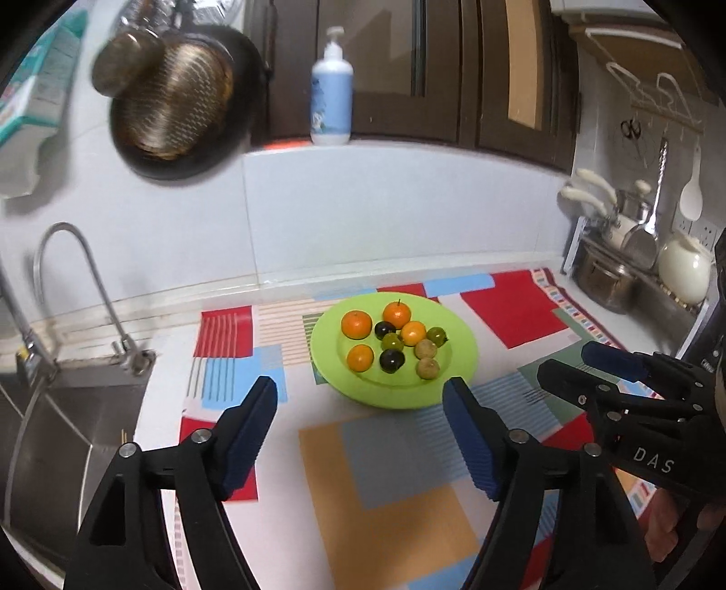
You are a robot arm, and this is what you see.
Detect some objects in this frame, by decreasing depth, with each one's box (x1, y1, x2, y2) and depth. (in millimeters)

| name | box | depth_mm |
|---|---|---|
| orange fruit | [382, 300, 412, 329] | 380 |
| dark purple fruit | [374, 321, 396, 340] | 365 |
| orange fruit | [341, 310, 373, 340] | 365 |
| orange fruit | [400, 321, 427, 347] | 355 |
| green fruit | [427, 327, 448, 348] | 355 |
| green fruit | [382, 333, 404, 351] | 343 |
| green fruit | [414, 339, 437, 359] | 334 |
| orange fruit | [347, 344, 374, 372] | 323 |
| dark purple fruit | [379, 349, 405, 374] | 320 |
| green fruit | [416, 358, 440, 380] | 311 |
| metal faucet | [33, 222, 152, 375] | 307 |
| green plate | [310, 292, 478, 409] | 302 |

